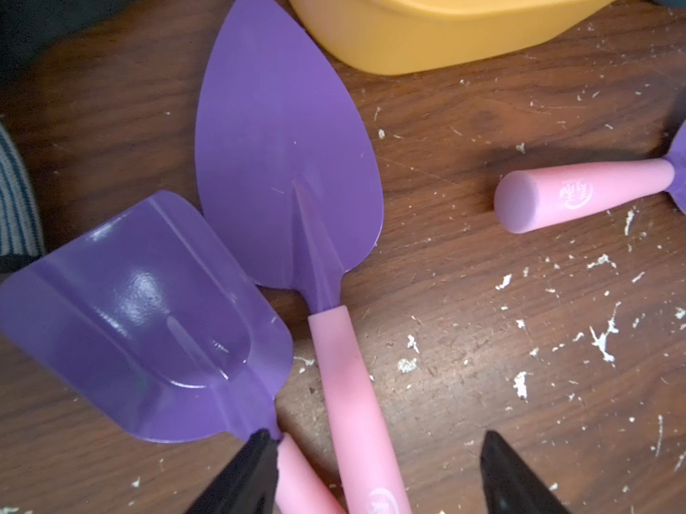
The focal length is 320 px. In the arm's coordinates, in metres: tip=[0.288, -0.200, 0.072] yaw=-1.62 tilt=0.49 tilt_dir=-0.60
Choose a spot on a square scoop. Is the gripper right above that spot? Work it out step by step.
Square scoop: at (142, 317)
Spot straight below the gripper: (352, 387)
Gap right in the picture ≈ -0.075 m
Gap up in the picture ≈ 0.029 m
Picture right, in the arm's axes = (cos(yaw), sin(yaw)) = (cos(-1.62), sin(-1.62)) = (-0.049, -0.999)
Picture up, in the arm's axes = (-sin(yaw), cos(yaw)) = (0.999, -0.049)
Move = gap right * picture right + gap up * picture up = -0.075 * (-0.049, -0.999) + 0.029 * (0.999, -0.049) = (0.033, 0.074) m
New position = tip + move = (0.288, -0.200) + (0.033, 0.074) = (0.321, -0.126) m
Distance to move = sqrt(0.033^2 + 0.074^2) = 0.081 m
Lined up (within 0.02 m)? 0.081 >= 0.02, so no
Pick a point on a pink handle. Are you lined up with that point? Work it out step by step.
Pink handle: at (593, 193)
Spot straight below the gripper: (352, 387)
Gap right in the picture ≈ 0.110 m
Gap up in the picture ≈ 0.073 m
Picture right, in the arm's axes = (cos(yaw), sin(yaw)) = (cos(-1.62), sin(-1.62)) = (-0.049, -0.999)
Picture up, in the arm's axes = (-sin(yaw), cos(yaw)) = (0.999, -0.049)
Move = gap right * picture right + gap up * picture up = 0.110 * (-0.049, -0.999) + 0.073 * (0.999, -0.049) = (0.068, -0.113) m
New position = tip + move = (0.288, -0.200) + (0.068, -0.113) = (0.356, -0.313) m
Distance to move = sqrt(0.068^2 + (-0.113)^2) = 0.132 m
Lined up (within 0.02 m)? 0.132 >= 0.02, so no
